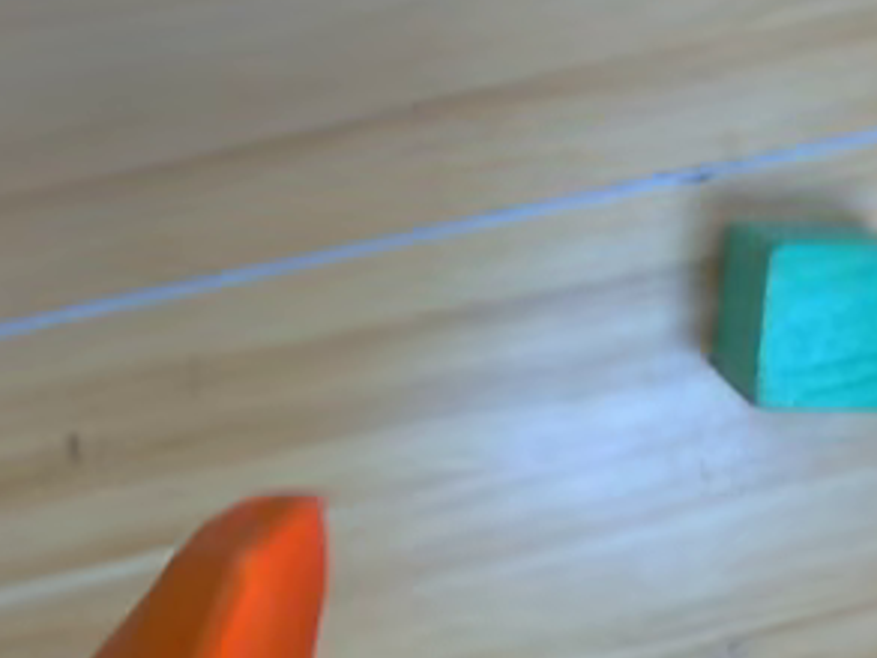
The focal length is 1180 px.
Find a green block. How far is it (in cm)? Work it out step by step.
Position in the image: (821, 306)
Endpoints: (812, 409), (830, 228)
Size in pixels = sqrt((830 - 812)**2 + (409 - 228)**2) = 182 px
Physical size ~ 4.3 cm
Depth = focal length * physical size / size in pixels = 1180 * 4.3 / 182 = 27.9 cm
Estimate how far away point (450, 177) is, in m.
0.291
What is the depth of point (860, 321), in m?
0.276
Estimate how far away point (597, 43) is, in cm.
28.6
